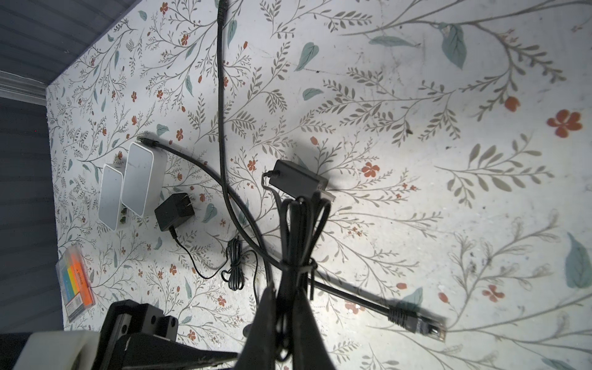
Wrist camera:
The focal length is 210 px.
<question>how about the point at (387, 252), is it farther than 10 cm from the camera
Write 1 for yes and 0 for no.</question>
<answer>1</answer>
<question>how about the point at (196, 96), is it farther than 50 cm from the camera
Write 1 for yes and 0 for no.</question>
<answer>0</answer>
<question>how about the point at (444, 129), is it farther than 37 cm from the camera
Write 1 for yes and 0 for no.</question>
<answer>0</answer>
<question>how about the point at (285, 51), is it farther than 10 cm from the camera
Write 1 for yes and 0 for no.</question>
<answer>1</answer>
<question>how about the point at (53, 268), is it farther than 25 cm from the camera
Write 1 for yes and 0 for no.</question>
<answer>1</answer>
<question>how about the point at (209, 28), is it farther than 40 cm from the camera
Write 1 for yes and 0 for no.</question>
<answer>0</answer>
